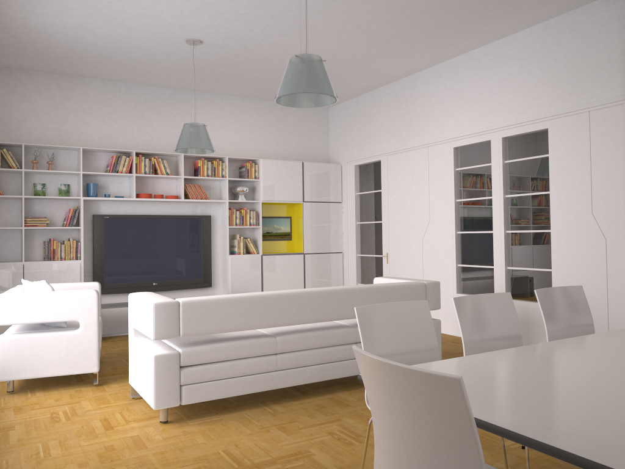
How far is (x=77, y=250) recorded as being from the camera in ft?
23.0

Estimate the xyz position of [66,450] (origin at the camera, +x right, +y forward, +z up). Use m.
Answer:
(-1.50, 3.29, -1.38)

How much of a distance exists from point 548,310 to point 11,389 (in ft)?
13.9

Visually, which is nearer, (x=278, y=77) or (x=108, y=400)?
(x=108, y=400)

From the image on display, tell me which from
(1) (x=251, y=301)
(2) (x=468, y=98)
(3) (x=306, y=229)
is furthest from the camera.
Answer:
(3) (x=306, y=229)

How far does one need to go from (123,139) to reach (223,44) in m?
2.35

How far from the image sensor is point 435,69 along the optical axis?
23.3 feet

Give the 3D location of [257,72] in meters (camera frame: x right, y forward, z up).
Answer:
(-0.75, 7.33, 2.03)

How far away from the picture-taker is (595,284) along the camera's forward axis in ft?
17.1

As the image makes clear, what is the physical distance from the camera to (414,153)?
746 centimetres

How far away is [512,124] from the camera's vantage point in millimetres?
6003

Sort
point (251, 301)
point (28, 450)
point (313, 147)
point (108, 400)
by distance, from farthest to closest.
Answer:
point (313, 147)
point (108, 400)
point (251, 301)
point (28, 450)

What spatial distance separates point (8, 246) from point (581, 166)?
671 centimetres

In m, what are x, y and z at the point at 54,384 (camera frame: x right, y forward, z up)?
(-2.29, 4.81, -1.43)

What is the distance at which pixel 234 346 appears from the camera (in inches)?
156

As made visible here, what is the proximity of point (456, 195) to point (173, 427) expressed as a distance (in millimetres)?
4541

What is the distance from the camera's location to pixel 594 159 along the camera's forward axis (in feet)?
17.1

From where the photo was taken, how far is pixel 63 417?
3911 millimetres

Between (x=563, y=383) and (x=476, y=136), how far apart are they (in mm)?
4902

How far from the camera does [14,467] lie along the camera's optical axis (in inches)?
121

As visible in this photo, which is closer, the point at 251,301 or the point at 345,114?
the point at 251,301

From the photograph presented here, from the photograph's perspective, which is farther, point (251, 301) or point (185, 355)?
point (251, 301)

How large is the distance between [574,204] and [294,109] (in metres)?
4.98
